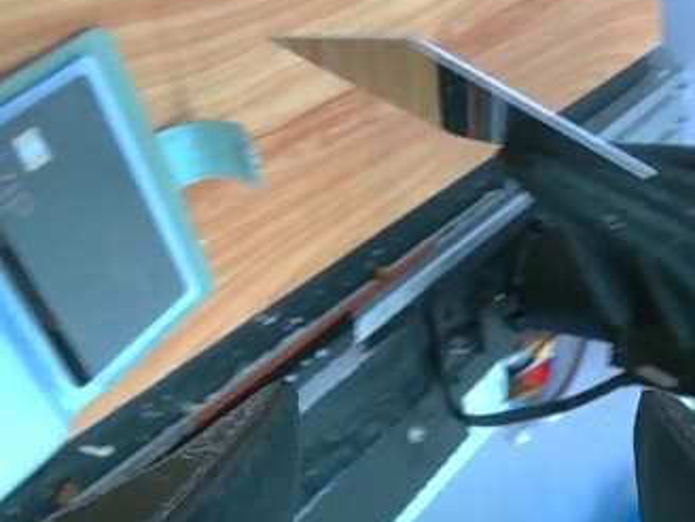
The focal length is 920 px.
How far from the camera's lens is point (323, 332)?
1.368ft

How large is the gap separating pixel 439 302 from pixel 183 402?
0.16 meters

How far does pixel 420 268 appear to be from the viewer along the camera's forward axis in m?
0.47

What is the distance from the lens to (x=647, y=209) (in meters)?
0.20

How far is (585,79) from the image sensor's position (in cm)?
59.2

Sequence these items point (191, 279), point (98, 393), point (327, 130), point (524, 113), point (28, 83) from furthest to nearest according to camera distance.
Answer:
point (327, 130) → point (191, 279) → point (98, 393) → point (28, 83) → point (524, 113)

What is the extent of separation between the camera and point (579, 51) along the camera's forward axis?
579 mm

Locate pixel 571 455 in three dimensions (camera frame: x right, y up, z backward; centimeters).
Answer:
(16.6, -14.4, -66.0)

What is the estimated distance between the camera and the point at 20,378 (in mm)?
285

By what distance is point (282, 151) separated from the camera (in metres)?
0.38

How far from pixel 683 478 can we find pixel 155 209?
0.783 feet

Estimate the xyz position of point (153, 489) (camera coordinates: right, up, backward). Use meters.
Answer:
(-0.021, -0.025, -0.102)

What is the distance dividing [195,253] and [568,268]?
24.4 centimetres

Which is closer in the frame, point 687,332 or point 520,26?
point 687,332

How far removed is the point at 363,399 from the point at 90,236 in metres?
0.18

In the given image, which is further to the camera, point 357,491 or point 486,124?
point 357,491

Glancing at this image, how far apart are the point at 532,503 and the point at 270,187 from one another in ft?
1.14

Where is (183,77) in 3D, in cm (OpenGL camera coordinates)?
(-5.6, 6.4, -33.4)

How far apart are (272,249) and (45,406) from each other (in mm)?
119

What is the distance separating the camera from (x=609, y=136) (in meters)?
0.64

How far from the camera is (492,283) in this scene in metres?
0.52

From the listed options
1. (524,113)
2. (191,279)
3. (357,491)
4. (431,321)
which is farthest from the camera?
(431,321)
